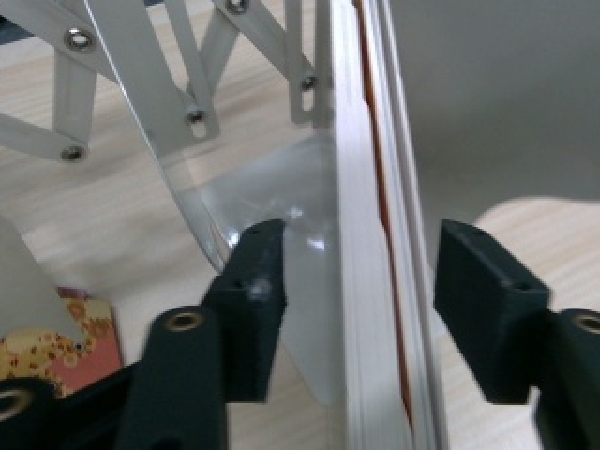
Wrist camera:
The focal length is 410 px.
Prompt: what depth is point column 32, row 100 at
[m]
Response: Around 0.264 m

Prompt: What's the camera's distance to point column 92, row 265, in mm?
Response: Around 214 mm

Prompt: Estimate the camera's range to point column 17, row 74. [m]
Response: Around 0.273 m

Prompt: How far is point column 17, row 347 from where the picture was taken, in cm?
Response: Around 15.8 cm

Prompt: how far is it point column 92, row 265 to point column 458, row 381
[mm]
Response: Around 190 mm

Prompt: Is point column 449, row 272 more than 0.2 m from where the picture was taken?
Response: No

